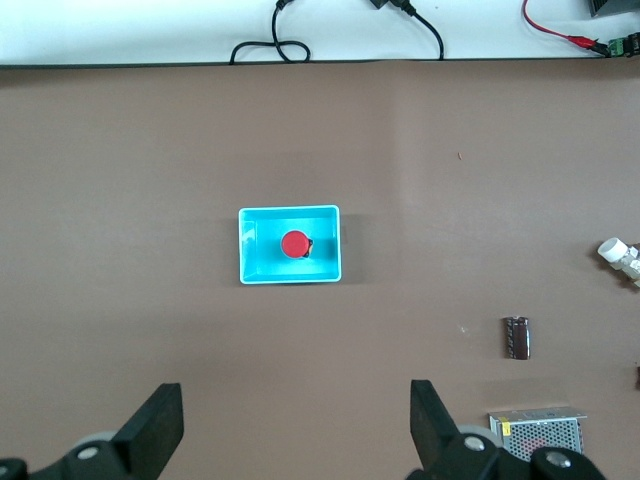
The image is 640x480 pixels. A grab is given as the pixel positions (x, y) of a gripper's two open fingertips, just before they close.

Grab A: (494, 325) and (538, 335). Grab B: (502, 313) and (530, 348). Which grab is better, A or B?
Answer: A

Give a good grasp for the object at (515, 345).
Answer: [[502, 336], [531, 336]]

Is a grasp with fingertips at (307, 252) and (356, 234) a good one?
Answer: No

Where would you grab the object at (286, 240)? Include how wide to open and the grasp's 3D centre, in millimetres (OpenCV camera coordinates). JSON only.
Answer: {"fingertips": [[289, 263], [305, 226]], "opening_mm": 60, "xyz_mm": [-38, 1, 569]}

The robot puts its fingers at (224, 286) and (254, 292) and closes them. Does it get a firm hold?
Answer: No

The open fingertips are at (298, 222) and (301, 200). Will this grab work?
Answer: Yes

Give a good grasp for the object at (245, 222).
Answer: [[281, 201], [290, 222]]

